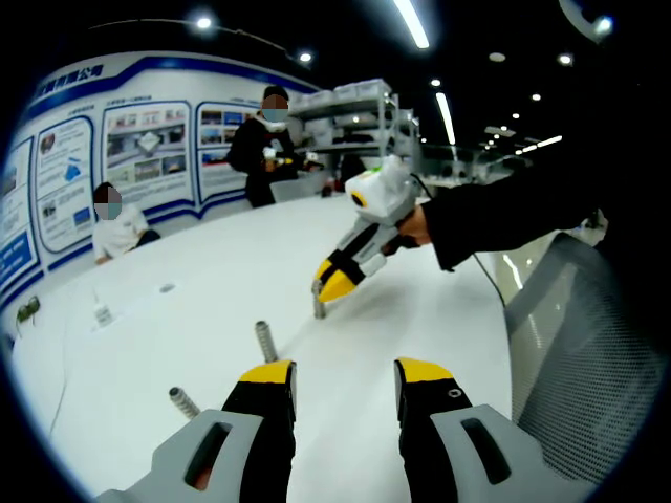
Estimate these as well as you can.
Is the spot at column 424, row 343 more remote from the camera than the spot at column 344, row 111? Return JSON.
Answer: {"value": false}
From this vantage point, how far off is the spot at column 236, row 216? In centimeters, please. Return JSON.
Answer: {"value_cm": 105.8}
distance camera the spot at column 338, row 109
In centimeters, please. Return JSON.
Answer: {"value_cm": 240.2}
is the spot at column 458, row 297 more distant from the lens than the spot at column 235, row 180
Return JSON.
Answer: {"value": false}
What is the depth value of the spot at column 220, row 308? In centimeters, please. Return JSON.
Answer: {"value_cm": 31.9}
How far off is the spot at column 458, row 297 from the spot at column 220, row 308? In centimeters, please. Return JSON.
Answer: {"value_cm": 39.4}
